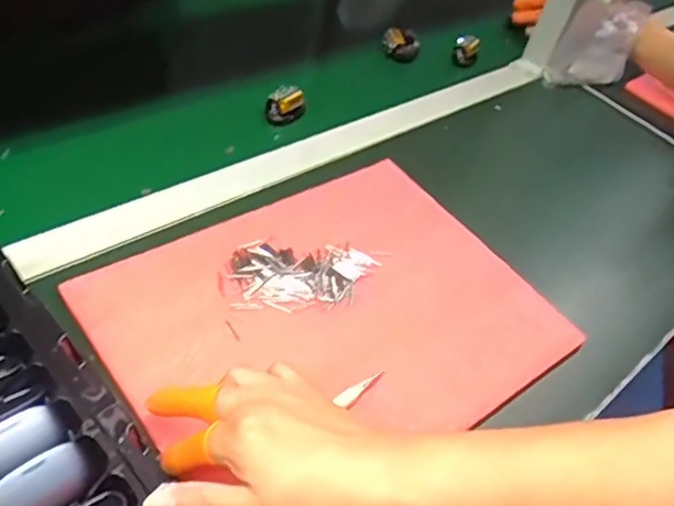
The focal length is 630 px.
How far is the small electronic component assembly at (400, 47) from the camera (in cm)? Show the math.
Endpoints: (382, 44), (420, 44)
True span ≈ 5.2 cm
Span in pixels = 420 - 382 = 38 px
Distance = focal length · true span / span in pixels = 630 · 5.2 / 38 = 86.2 cm
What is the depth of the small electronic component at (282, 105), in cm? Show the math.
Endpoints: (265, 106), (305, 105)
True span ≈ 4.4 cm
Span in pixels = √((305 - 265)² + (106 - 105)²) = 40 px
Distance = focal length · true span / span in pixels = 630 · 4.4 / 40 = 69.3 cm
